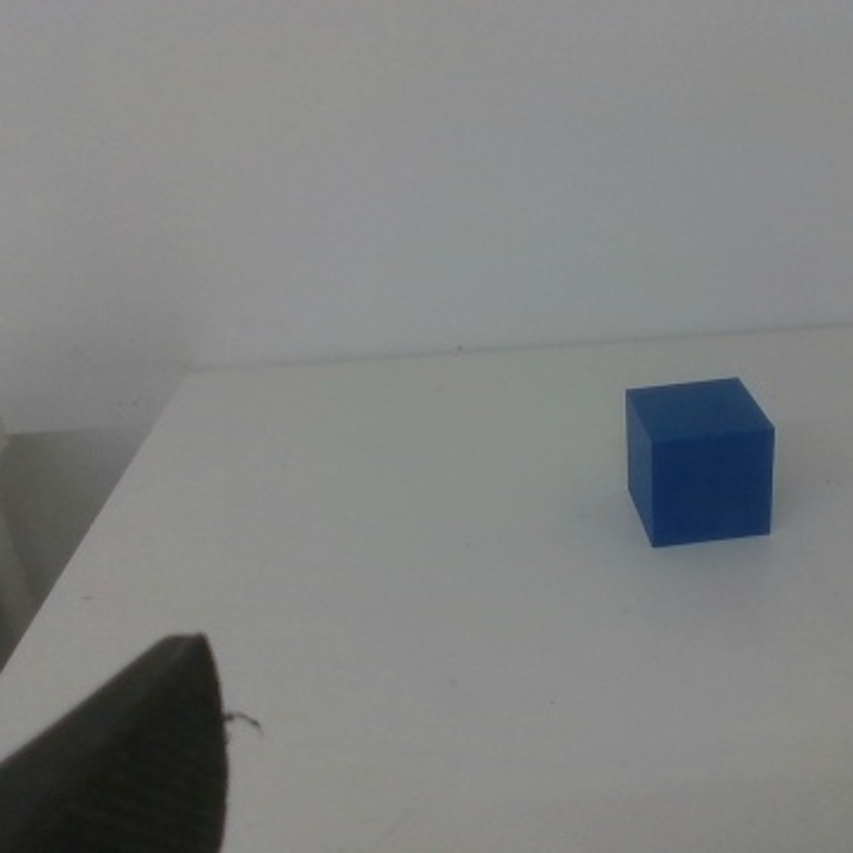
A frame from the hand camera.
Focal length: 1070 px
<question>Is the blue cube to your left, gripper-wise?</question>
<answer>no</answer>
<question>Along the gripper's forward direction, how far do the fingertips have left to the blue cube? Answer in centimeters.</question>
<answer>30 cm</answer>
